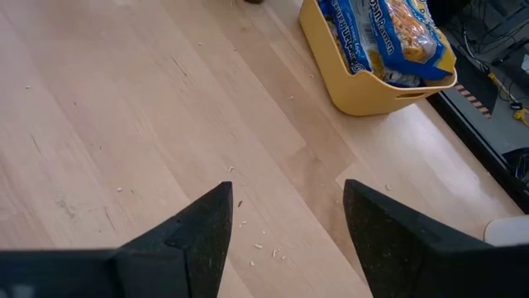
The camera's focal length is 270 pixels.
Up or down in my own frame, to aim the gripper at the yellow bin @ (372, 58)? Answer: Shift up.
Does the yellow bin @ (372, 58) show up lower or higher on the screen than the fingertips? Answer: The yellow bin @ (372, 58) is higher in the photo.
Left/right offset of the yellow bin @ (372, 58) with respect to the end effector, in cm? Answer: 11.1 centimeters right, approximately.
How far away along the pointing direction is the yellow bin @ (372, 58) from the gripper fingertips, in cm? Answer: The yellow bin @ (372, 58) is 22.0 centimeters ahead.
